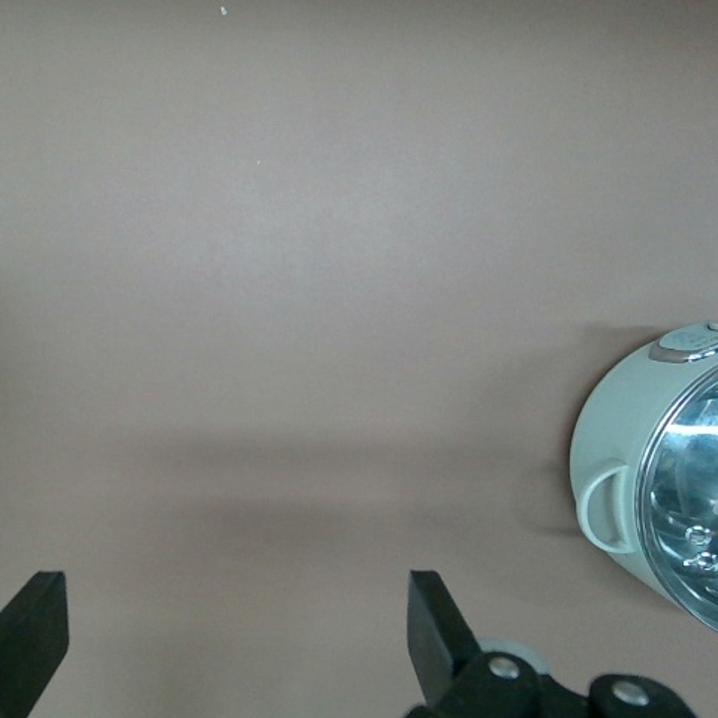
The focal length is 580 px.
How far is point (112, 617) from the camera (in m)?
0.618
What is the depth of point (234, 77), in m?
0.552
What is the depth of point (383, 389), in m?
0.574
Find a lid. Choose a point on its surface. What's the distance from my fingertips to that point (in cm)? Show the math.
Where the fingertips would meet: at (239, 584), depth: about 16.4 cm
Lid: at (694, 554), depth: about 45.3 cm
Ahead = object depth - fingertip depth = 45.3 - 16.4 = 28.9 cm
Right of the fingertips: about 34.1 cm
Down from the fingertips: about 8.7 cm
Straight-line distance = sqrt(ahead^2 + right^2 + down^2) = sqrt(28.9^2 + 34.1^2 + 8.7^2) = 45.5 cm
